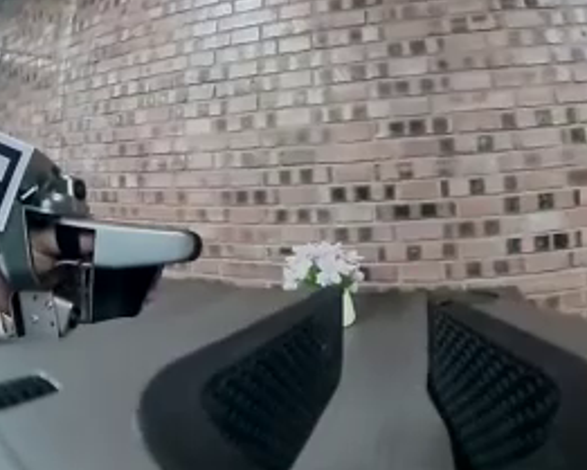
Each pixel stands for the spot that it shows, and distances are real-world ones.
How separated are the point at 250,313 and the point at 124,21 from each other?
127.7 cm

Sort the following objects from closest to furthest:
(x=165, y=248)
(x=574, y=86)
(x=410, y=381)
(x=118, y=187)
(x=165, y=248) → (x=410, y=381) → (x=574, y=86) → (x=118, y=187)

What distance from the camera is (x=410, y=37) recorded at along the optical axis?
0.825m

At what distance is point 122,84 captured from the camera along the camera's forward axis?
1293mm

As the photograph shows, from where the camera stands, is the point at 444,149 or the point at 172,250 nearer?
the point at 172,250

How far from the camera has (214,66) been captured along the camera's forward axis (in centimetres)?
110.1

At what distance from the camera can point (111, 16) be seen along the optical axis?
1285 mm

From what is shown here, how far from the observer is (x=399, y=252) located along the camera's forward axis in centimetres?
97.9

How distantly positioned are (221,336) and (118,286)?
580 millimetres

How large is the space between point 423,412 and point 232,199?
0.860 metres

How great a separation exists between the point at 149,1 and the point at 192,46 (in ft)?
1.167

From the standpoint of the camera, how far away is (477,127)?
0.811 m

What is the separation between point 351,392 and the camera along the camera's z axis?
1.943 feet

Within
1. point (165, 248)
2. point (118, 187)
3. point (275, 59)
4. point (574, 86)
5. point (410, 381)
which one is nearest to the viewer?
point (165, 248)

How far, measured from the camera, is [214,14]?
107.0cm

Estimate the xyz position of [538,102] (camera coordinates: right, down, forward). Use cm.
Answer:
(67.3, -33.4, 72.5)

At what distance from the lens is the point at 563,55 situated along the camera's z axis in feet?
2.165

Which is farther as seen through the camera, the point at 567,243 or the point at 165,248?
the point at 567,243

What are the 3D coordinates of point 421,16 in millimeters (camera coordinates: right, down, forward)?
(358, -627, 797)

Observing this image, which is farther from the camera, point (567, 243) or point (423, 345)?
point (567, 243)

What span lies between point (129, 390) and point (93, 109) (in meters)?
1.233

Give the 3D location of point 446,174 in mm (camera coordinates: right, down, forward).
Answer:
(423, -155, 876)

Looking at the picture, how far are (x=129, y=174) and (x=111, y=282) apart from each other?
3.881 ft
